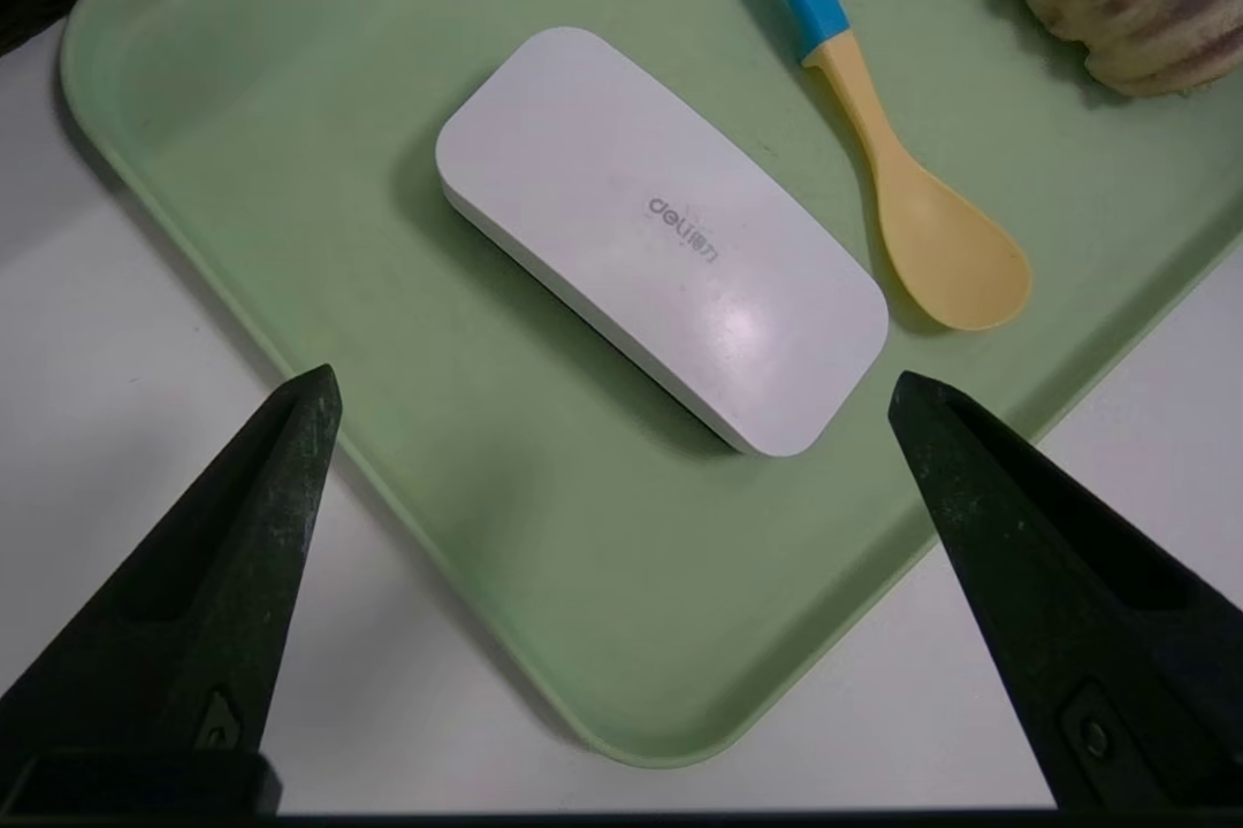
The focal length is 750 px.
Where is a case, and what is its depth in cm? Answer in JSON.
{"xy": [661, 230], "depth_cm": 19.0}
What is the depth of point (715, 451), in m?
0.220
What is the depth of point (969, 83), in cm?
24.6
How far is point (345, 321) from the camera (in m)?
0.207
